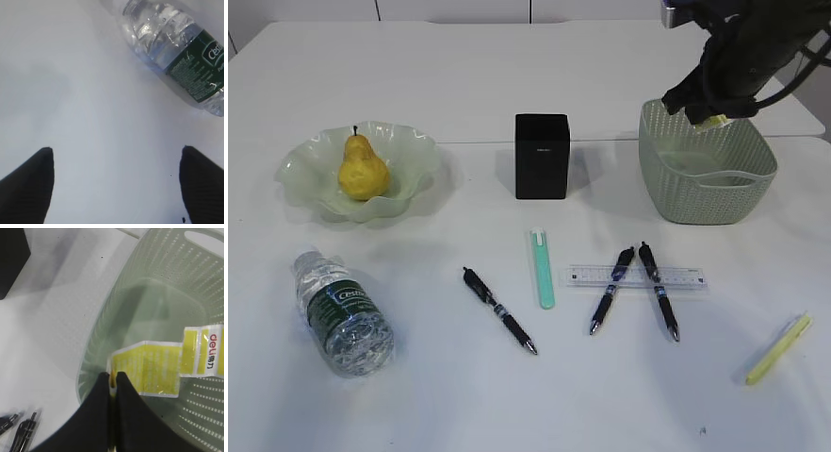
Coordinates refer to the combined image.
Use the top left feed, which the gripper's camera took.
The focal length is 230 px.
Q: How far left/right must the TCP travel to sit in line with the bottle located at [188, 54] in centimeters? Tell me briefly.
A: From here, 7.3 cm right.
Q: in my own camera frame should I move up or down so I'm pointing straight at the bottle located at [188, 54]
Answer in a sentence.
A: It has to go up to point at the bottle located at [188, 54].
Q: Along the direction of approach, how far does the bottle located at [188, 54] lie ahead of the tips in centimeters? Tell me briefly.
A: 13.4 cm.
